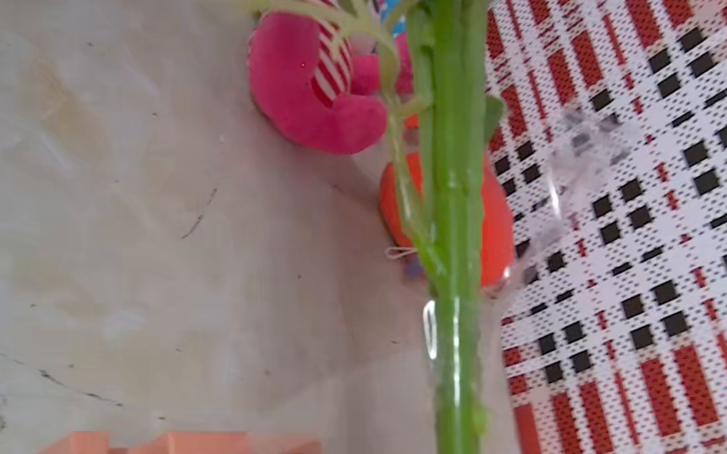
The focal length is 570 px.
### Tell me whether the spot at pixel (x=167, y=115) is closer to the camera than the spot at pixel (x=559, y=343). (Y/N)
Y

### Tell me whether the spot at pixel (x=215, y=209) is closer to the camera than the spot at pixel (x=317, y=187). (Y/N)
Y

### Tell me whether the spot at pixel (x=724, y=315) is closer to the camera than the spot at pixel (x=651, y=135). (Y/N)
Y

